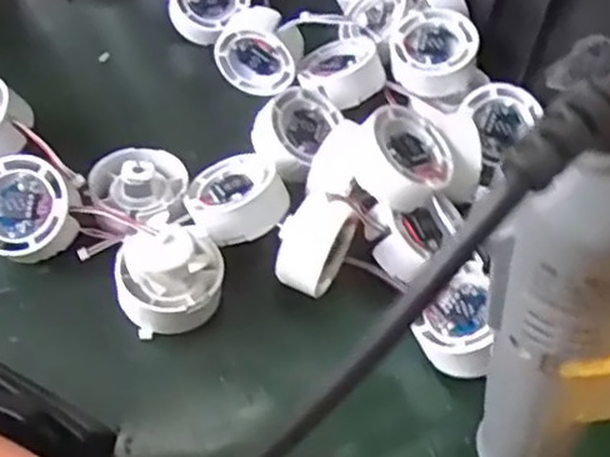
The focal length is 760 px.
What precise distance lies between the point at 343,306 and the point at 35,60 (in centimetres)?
33.1

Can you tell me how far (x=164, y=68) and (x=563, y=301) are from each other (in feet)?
1.464

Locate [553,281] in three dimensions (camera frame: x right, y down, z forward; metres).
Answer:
(0.051, 0.011, 0.158)

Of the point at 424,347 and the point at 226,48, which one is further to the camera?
the point at 226,48

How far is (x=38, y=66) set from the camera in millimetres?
580

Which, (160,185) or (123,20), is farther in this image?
(123,20)

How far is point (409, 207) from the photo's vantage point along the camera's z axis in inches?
16.04

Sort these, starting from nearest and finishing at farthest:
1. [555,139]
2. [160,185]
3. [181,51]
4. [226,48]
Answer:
[555,139] < [160,185] < [226,48] < [181,51]

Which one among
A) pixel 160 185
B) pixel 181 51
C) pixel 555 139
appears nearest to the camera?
pixel 555 139

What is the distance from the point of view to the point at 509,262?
0.170m

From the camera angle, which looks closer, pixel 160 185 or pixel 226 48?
pixel 160 185

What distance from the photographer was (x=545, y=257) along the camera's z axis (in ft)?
0.507

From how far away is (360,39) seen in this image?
511 millimetres

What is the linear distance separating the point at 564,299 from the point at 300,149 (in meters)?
0.302

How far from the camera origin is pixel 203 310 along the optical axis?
38.6 cm

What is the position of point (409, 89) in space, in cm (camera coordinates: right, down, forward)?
(6.7, -8.9, 49.0)

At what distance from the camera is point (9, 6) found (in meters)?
0.610

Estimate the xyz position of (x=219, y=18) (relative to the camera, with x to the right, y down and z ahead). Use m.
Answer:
(-0.061, -0.149, 0.540)

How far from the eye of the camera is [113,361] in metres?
0.386

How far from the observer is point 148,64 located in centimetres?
56.0

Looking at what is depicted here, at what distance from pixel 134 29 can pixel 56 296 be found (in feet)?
0.819

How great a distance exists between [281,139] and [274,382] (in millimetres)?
147

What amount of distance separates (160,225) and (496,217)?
11.27 inches
